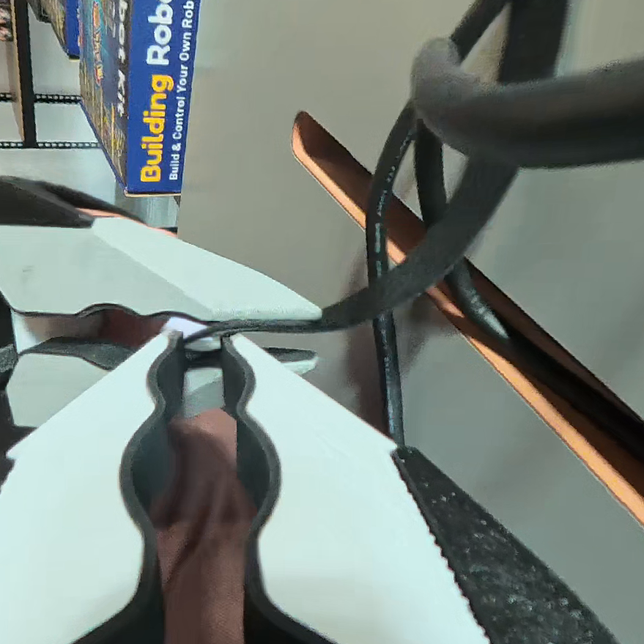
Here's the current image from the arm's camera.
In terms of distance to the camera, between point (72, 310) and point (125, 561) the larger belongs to point (72, 310).
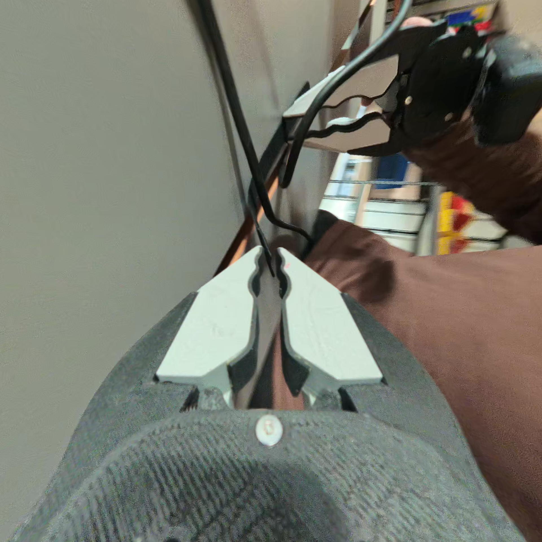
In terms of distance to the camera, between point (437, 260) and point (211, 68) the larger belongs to point (437, 260).
